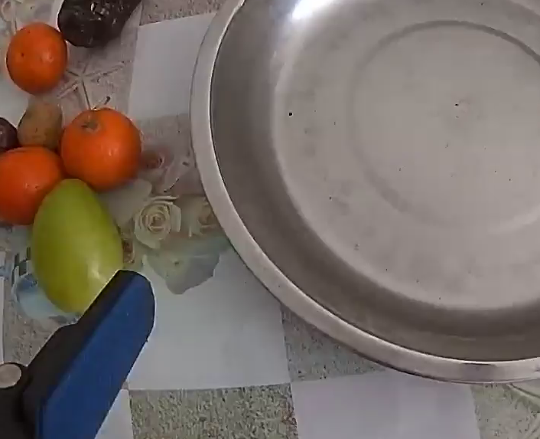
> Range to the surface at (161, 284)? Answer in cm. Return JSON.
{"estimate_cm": 19.4}
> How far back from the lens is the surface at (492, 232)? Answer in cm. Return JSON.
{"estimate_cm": 18.0}
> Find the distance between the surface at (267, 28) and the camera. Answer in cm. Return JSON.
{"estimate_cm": 20.7}
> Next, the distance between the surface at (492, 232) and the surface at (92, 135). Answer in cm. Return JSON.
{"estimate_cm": 17.1}
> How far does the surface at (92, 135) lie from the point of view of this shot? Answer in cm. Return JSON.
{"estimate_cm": 18.5}
